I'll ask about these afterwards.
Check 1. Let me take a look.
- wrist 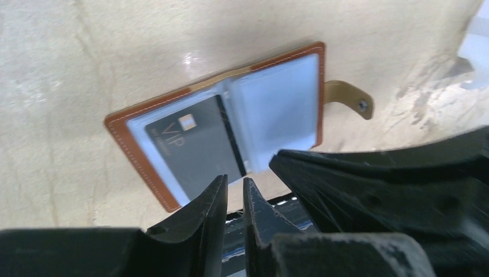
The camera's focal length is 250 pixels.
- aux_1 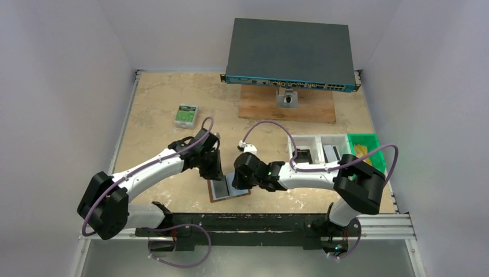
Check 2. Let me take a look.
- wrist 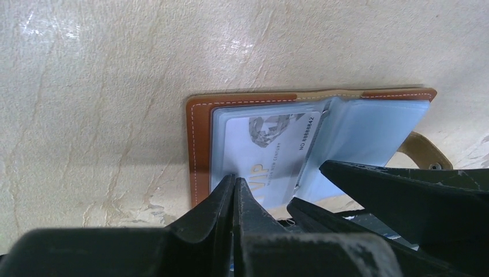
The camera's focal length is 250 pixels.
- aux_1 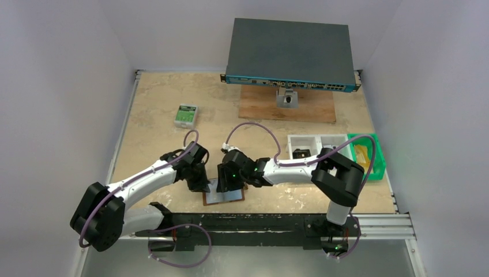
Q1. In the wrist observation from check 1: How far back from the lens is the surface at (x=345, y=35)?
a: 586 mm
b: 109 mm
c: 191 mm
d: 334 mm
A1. c

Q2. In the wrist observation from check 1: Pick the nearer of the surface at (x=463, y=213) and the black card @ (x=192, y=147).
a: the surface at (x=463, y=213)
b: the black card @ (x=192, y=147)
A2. a

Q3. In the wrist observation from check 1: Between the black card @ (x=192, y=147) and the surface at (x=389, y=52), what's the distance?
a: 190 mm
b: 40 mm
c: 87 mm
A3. a

